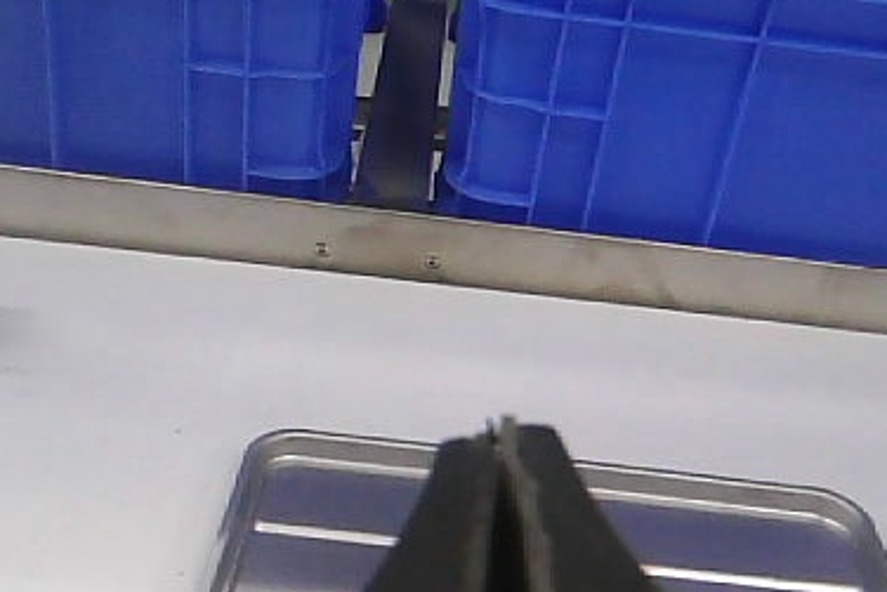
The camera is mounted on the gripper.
Should the end effector go left or right so it's aligned with the silver-grey tray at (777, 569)? Answer: right
Give the up/down error between the gripper's forward axis and the silver-grey tray, measured in the wrist camera view. [cm] Answer: down: 20.2 cm
how far ahead of the gripper tips is the silver-grey tray along its axis
[cm] Answer: about 25.3 cm
